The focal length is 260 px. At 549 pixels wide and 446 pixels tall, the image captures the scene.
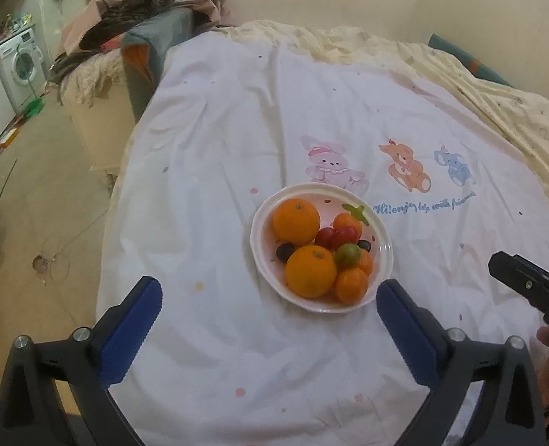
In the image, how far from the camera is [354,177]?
1.403 ft

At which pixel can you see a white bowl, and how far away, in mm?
[385, 246], 338 mm

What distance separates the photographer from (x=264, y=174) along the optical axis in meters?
0.399

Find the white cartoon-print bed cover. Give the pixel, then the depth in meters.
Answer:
(267, 116), 0.488 meters

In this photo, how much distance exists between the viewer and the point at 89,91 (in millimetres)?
525

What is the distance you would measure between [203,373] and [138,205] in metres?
0.239

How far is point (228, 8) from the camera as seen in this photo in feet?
3.310

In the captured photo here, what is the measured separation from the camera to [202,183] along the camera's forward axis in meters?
0.360

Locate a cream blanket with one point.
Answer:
(515, 107)

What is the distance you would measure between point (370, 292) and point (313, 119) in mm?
381

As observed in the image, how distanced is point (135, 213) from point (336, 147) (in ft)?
1.228

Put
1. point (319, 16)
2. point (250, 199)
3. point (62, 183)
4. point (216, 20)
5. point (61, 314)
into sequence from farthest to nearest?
point (319, 16) > point (62, 183) > point (216, 20) > point (61, 314) > point (250, 199)

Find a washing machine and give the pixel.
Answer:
(21, 62)

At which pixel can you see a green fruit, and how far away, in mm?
(346, 254), 282 mm

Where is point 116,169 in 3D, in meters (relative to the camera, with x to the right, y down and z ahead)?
(-0.631, -0.208, 0.861)

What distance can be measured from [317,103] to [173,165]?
0.378 metres

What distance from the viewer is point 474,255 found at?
1.127 ft

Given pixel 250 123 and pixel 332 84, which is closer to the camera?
pixel 250 123

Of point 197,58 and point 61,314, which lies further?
point 61,314

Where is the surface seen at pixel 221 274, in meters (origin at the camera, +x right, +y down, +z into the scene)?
(-0.061, 0.061, 0.292)

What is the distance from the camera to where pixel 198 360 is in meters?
0.226

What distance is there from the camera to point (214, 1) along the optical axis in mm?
882
